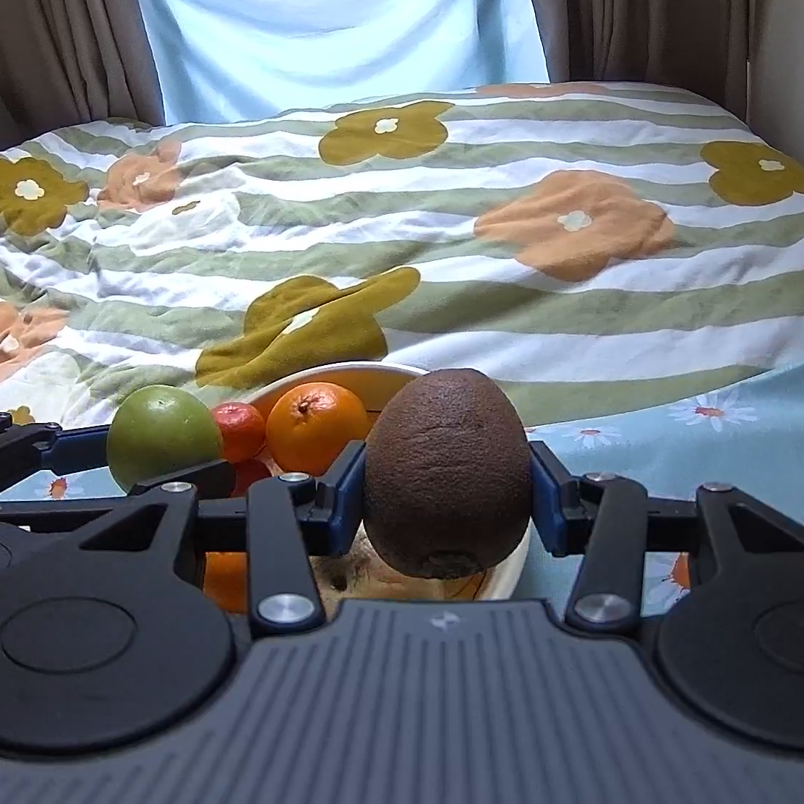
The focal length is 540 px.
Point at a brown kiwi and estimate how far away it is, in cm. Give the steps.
Location: (447, 466)
Opposite edges: (364, 474), (531, 474)
Size in the image = 531 - 364 = 167 px
Real size: about 3.9 cm
Distance = focal length * real size / size in the image = 540 * 3.9 / 167 = 12.6 cm
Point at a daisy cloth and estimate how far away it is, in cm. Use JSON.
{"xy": [798, 430], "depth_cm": 28.8}
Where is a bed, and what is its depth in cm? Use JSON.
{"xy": [509, 206], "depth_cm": 81.5}
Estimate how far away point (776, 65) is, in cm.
96.7
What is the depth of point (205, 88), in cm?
140.1
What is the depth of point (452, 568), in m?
0.113
